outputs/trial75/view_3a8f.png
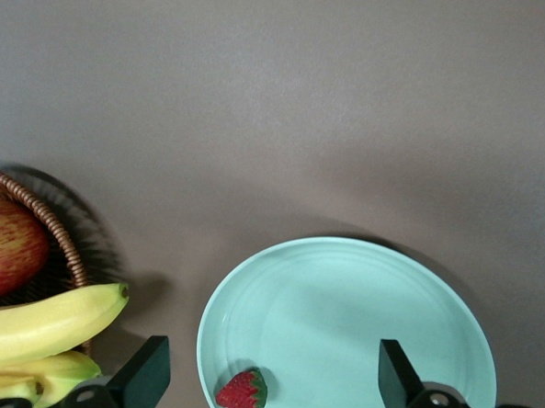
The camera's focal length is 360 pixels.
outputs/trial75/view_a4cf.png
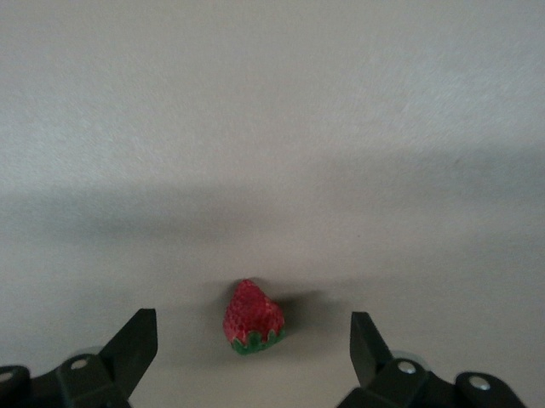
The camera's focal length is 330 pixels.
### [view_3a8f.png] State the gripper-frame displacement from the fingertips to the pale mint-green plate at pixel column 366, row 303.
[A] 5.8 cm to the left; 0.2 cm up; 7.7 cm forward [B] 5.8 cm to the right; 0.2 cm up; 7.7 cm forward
B

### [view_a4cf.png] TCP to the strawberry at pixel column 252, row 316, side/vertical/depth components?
0.1 cm to the left; 1.0 cm up; 0.5 cm back

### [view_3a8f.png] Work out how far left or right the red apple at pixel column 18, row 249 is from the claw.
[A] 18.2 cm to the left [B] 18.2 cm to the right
A

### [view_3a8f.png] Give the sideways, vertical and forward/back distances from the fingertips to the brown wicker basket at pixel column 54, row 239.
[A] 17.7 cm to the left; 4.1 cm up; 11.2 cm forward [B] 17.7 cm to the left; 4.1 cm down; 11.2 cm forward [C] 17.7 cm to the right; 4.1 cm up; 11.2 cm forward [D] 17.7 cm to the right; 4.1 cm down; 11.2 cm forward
A

